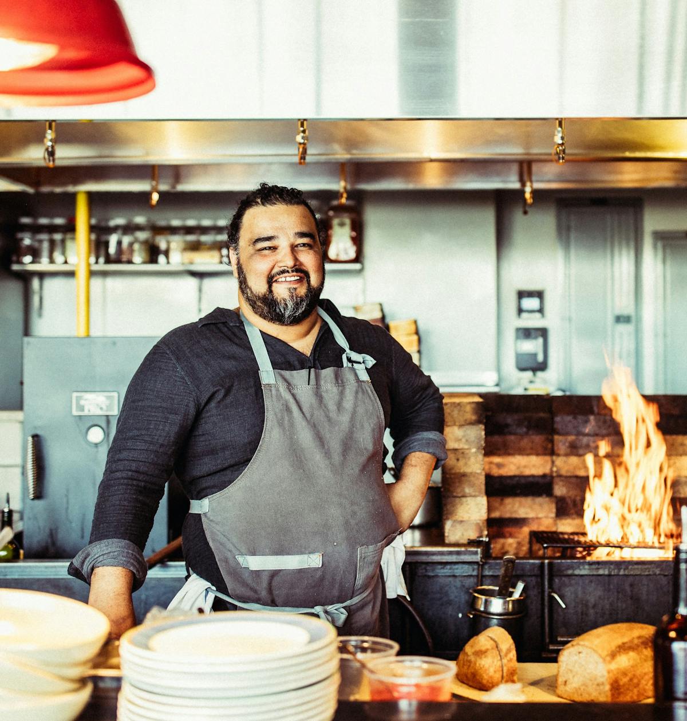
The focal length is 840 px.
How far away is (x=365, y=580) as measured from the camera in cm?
172

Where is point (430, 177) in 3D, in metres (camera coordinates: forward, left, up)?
(4.49, -0.47, 0.98)

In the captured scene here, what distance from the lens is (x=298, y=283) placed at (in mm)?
1837

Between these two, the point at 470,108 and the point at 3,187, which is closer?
the point at 470,108

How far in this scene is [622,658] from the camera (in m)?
1.56

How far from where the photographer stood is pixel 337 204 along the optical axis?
4.69 meters

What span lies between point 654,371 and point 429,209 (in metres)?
1.89

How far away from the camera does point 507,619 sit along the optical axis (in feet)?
6.69

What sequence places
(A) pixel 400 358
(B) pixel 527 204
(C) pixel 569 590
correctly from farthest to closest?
1. (B) pixel 527 204
2. (C) pixel 569 590
3. (A) pixel 400 358

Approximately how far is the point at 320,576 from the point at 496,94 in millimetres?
1579

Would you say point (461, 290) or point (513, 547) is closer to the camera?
point (513, 547)

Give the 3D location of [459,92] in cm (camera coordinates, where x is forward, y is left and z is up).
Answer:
(251, -35, 80)

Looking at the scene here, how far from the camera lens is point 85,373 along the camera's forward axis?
2490mm

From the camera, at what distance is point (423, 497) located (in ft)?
6.54

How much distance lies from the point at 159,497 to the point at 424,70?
1559mm

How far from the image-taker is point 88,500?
2.49 metres

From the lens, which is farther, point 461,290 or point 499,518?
point 461,290

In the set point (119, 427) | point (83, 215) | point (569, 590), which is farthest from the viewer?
point (83, 215)

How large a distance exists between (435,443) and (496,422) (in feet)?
3.26

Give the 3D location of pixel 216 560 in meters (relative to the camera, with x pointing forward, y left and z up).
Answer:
(1.70, 0.26, -0.41)

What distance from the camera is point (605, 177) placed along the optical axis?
4.48m

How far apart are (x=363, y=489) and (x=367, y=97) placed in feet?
4.35

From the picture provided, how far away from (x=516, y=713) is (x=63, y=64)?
0.98 meters
